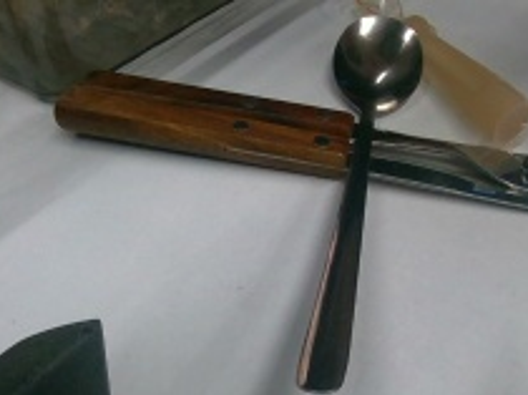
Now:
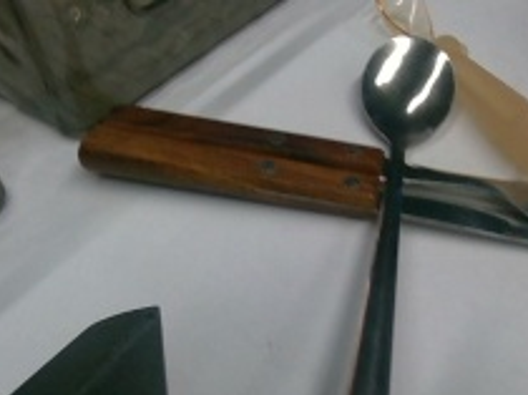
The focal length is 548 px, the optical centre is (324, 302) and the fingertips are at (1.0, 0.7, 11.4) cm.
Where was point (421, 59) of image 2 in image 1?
[390, 36]
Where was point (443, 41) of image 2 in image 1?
[412, 20]
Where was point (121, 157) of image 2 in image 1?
[97, 114]
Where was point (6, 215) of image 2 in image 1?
out of view
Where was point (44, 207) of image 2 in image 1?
[19, 164]
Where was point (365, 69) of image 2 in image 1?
[337, 44]
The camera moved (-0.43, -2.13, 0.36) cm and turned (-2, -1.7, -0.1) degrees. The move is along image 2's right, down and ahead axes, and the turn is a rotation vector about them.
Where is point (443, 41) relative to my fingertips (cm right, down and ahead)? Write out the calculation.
Same point in image 1: (412, 20)
Lens distortion: small
Without the rotation = (412, 20) rotated by (2, 1.7, 0.1) degrees = (431, -6)
Parallax in y = -6 - 41 = -47 px
Pixels from centre = -6 - 302 = -308 px
Depth = (focal length × move down - pixels from centre × move ahead) / parallax = (548 × (-2.13) - (-308) × 0.36) / (-47) = (-1167.24 - (-110.88)) / (-47) = -1056.36 / (-47) = 22.5 cm
Right of the camera = (x - centre x) × depth / focal length = (443 - 324) × 22.5 / 548 = 4.9 cm
Down from the camera = (y - centre y) × depth / focal length = (41 - 302) × 22.5 / 548 = -10.7 cm
Offset = (right, down, depth) - fingertips = (4.9, -10.7, 22.5) - (1.0, 0.7, 11.4) = (3.9, -11.4, 11.1) cm
Would the fingertips close on that exact spot? no
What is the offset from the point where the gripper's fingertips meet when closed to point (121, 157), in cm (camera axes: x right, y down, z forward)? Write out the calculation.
Same point in image 1: (97, 114)
Lens distortion: small
Without the rotation = (97, 114) rotated by (2, 1.7, 0.1) degrees = (113, 94)
Parallax in y = 94 - 157 = -63 px
Pixels from centre = 94 - 302 = -208 px
Depth = (focal length × move down - pixels from centre × move ahead) / parallax = (548 × (-2.13) - (-208) × 0.36) / (-63) = (-1167.24 - (-74.88)) / (-63) = -1092.36 / (-63) = 17.3 cm
Right of the camera = (x - centre x) × depth / focal length = (121 - 324) × 17.3 / 548 = -6.4 cm
Down from the camera = (y - centre y) × depth / focal length = (157 - 302) × 17.3 / 548 = -4.6 cm
Offset = (right, down, depth) - fingertips = (-6.4, -4.6, 17.3) - (1.0, 0.7, 11.4) = (-7.4, -5.3, 5.9) cm
Would the fingertips close on that exact spot? no
